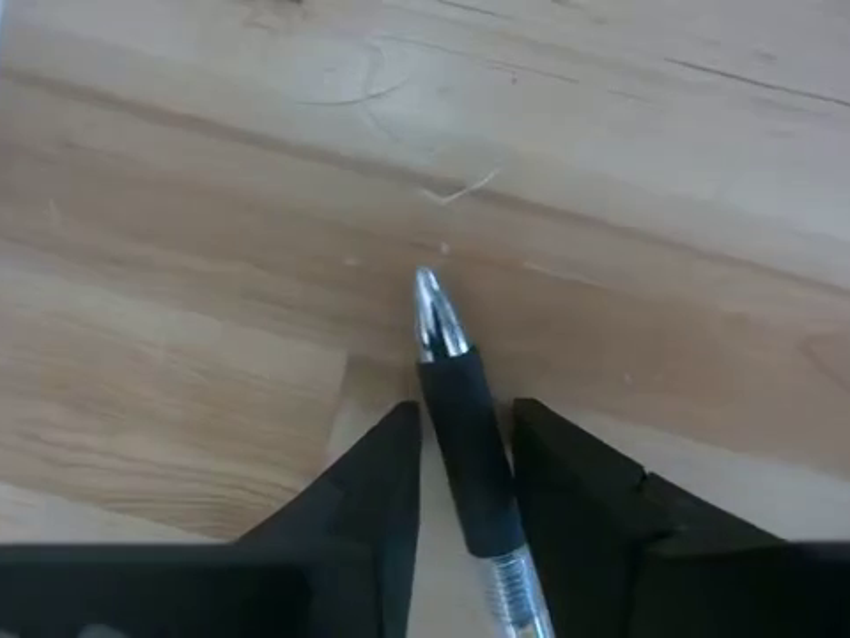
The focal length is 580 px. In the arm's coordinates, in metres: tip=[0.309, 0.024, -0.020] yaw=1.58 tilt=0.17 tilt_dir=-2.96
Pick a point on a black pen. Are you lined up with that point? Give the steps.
Black pen: at (454, 399)
Where the gripper would land: (466, 420)
Offset right in the picture ≈ -0.003 m
Offset up in the picture ≈ 0.006 m
Picture right, in the arm's axes = (cos(yaw), sin(yaw)) = (cos(1.58), sin(1.58)) = (-0.009, 1.000)
Picture up, in the arm's axes = (-sin(yaw), cos(yaw)) = (-1.000, -0.009)
Move = offset right * picture right + offset up * picture up = -0.003 * (-0.009, 1.000) + 0.006 * (-1.000, -0.009) = (-0.006, -0.003) m
Goal = tip + move = (0.309, 0.024) + (-0.006, -0.003) = (0.303, 0.021) m
Length of the move = sqrt((-0.006)^2 + (-0.003)^2) = 0.007 m
Lined up (within 0.02 m)? 0.007 < 0.02, so yes
